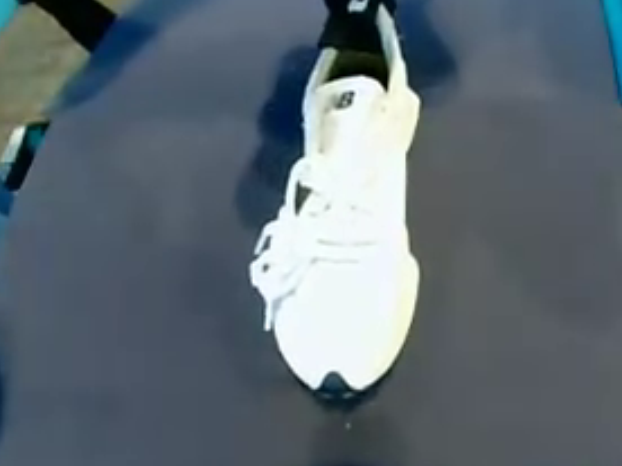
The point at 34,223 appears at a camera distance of 45 centimeters.
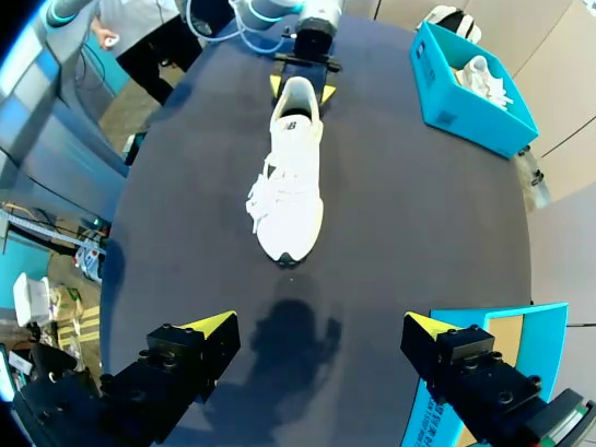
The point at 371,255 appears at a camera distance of 36 centimeters.
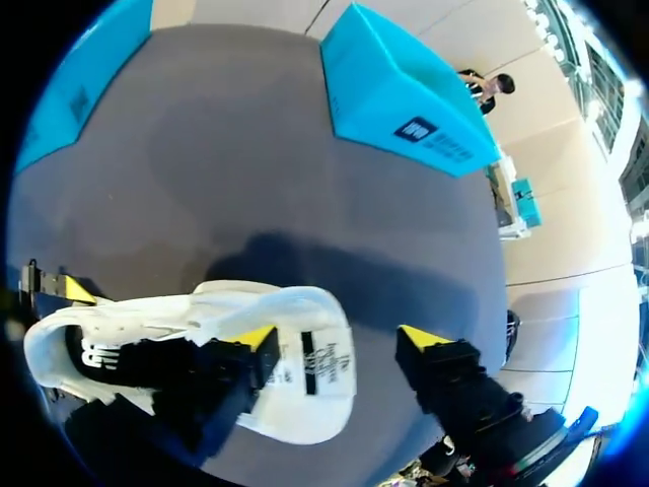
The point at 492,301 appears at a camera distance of 50 centimeters.
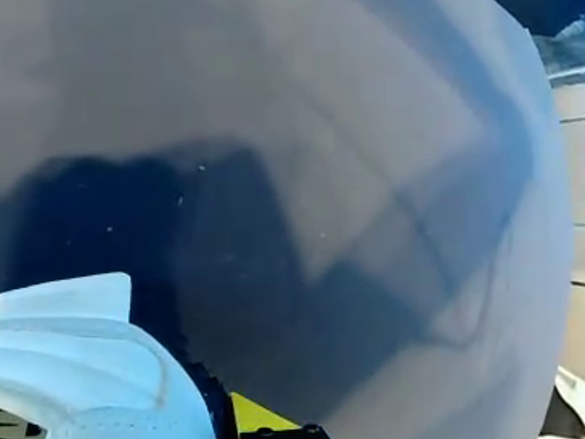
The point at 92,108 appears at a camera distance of 14 centimeters.
